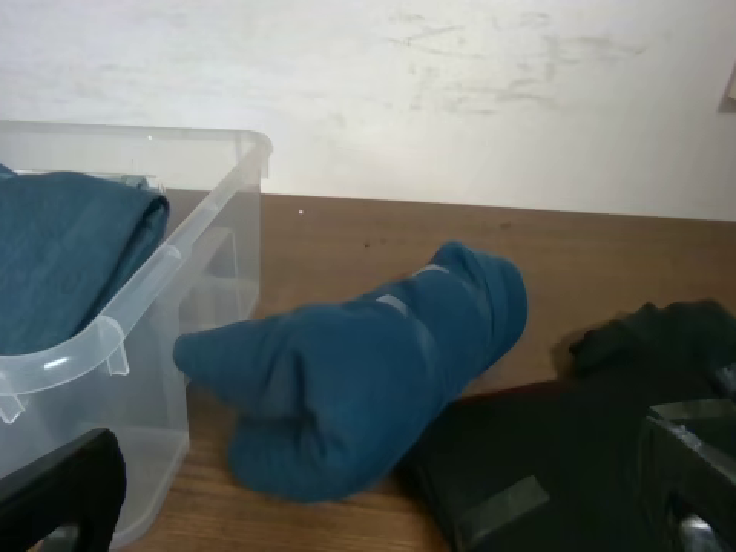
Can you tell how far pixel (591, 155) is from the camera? About 23.1 inches.
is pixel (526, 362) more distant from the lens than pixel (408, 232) No.
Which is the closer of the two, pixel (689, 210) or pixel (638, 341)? Pixel (638, 341).
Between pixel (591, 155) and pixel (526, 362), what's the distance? About 12.9 inches.
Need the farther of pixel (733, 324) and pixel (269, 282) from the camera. Pixel (269, 282).
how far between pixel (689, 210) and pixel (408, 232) About 13.9 inches.
